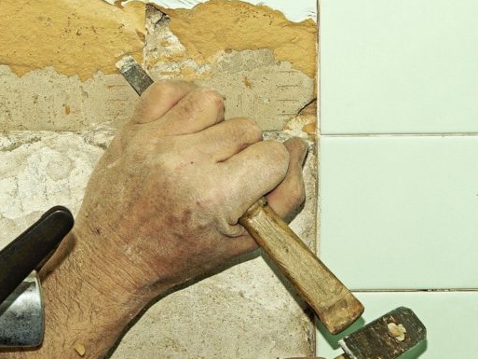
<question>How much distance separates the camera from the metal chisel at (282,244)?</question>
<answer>74.8 cm</answer>
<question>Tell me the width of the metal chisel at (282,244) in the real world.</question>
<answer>2.3 cm</answer>
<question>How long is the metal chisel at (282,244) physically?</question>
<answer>24.0 cm</answer>
